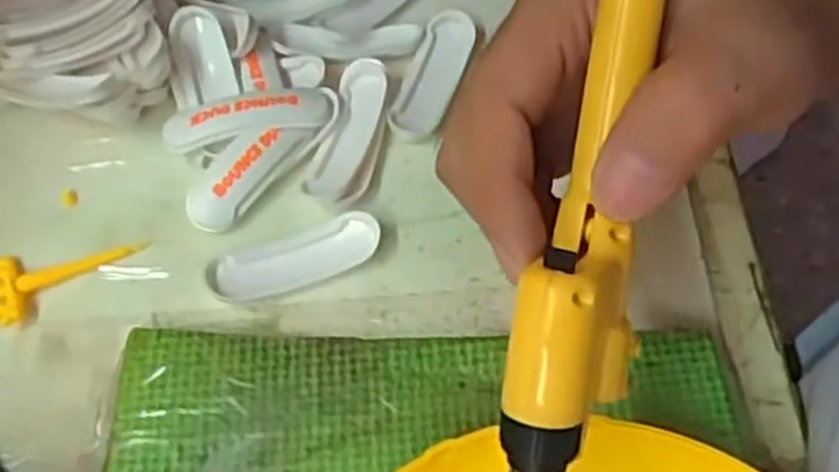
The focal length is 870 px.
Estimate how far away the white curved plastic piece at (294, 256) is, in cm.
34.7
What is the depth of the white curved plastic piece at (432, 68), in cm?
39.2
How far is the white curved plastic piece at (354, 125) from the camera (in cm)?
37.4
